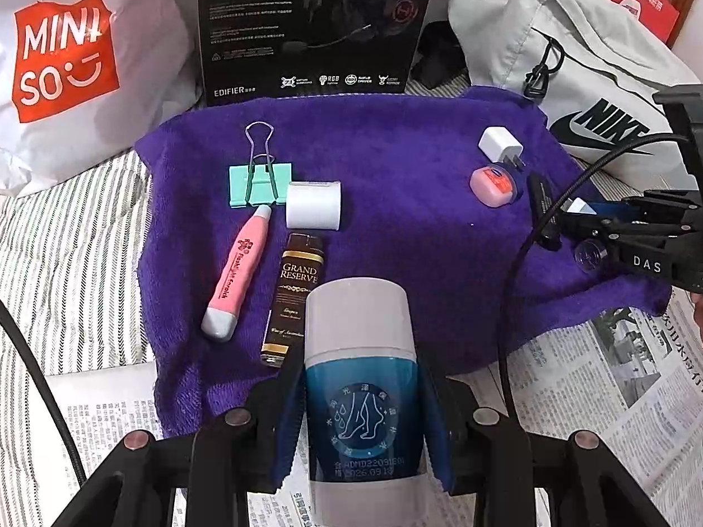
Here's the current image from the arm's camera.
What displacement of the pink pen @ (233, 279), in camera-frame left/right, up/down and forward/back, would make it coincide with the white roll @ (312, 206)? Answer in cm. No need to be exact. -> right 4, up 4 and forward 2
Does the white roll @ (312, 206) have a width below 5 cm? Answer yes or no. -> yes
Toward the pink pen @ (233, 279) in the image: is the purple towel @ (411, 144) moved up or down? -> down
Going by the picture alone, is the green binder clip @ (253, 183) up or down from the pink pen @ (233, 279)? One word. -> up
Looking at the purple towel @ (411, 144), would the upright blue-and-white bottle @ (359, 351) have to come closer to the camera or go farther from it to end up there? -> farther
